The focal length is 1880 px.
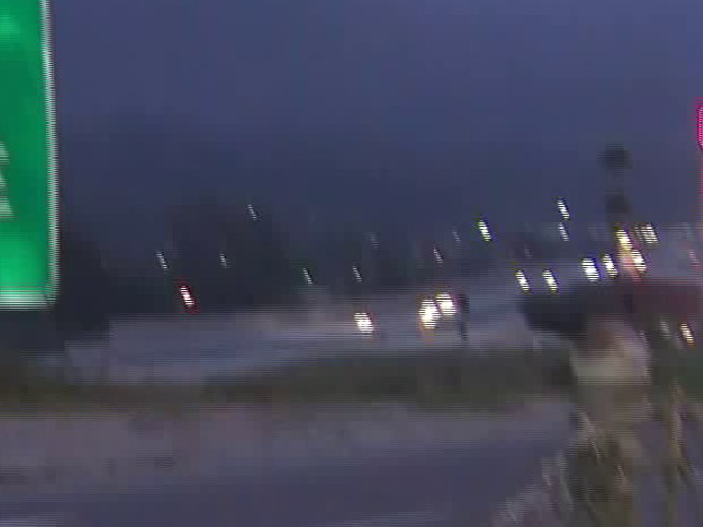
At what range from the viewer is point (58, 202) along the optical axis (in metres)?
2.57

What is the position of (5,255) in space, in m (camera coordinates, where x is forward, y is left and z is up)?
(2.60, 0.48, 0.01)

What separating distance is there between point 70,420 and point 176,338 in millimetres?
7671

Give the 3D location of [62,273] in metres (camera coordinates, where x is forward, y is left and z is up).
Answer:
(2.76, 0.43, -0.01)

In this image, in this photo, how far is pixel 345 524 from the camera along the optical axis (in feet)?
50.9

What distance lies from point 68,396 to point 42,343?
845 millimetres

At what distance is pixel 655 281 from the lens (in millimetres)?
22091

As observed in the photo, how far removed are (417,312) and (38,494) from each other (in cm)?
922

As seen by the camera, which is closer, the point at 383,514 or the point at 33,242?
the point at 33,242

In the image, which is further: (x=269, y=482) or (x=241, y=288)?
(x=241, y=288)

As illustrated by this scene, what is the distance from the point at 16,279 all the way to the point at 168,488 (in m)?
15.9

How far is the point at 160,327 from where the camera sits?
3002 centimetres

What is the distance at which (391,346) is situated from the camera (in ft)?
97.8

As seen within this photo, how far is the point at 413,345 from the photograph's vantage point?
99.3ft

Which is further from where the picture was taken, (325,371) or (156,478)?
(325,371)

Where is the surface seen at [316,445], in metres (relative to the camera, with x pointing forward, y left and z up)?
(22.93, 0.43, -2.21)

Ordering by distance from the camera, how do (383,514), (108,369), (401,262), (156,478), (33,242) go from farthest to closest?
(108,369) > (401,262) > (156,478) > (383,514) > (33,242)

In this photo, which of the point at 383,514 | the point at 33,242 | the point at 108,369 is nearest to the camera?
the point at 33,242

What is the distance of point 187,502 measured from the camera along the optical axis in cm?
1707

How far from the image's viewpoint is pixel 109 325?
26.0m

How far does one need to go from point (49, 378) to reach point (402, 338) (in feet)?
20.3

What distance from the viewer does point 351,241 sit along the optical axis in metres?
24.8

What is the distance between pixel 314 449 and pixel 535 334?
9.64ft
